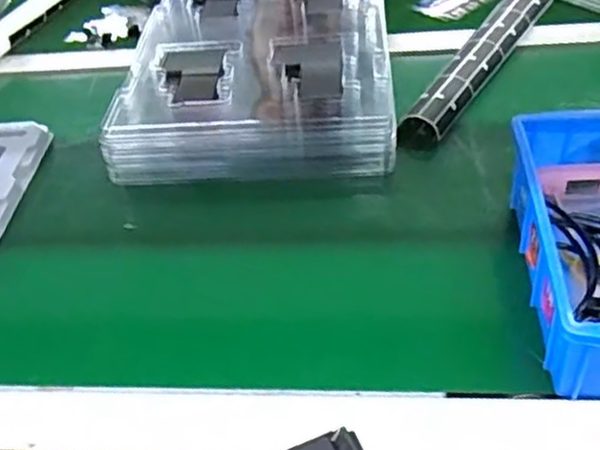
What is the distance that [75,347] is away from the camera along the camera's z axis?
53.4cm

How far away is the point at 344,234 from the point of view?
1.831ft

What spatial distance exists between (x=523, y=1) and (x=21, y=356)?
58.0 cm

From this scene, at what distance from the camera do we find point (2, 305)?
509 mm

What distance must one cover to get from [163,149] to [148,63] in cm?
10.6

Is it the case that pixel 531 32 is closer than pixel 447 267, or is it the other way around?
pixel 447 267

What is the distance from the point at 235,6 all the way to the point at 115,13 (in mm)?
200

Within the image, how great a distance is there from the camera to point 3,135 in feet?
2.07

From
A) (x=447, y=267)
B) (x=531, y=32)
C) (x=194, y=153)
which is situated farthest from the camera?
(x=531, y=32)

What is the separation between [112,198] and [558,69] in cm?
42.7

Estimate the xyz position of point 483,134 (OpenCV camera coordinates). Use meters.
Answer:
(0.152, -0.075, 0.590)

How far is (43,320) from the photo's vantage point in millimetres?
522

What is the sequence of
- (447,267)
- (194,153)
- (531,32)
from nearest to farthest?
(447,267) → (194,153) → (531,32)

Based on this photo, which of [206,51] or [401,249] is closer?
[401,249]

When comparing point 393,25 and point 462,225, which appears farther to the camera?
point 393,25

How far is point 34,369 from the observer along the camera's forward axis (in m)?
0.52

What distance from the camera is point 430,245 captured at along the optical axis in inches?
21.12

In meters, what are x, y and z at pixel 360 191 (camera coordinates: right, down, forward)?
(0.048, -0.027, 0.562)

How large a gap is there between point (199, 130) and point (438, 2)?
0.37m

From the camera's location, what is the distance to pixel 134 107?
0.62 m

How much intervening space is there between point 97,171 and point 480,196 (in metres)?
0.32

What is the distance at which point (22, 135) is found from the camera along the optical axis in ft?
2.04

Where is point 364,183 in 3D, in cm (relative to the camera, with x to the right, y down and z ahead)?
(5.1, -3.3, 56.6)
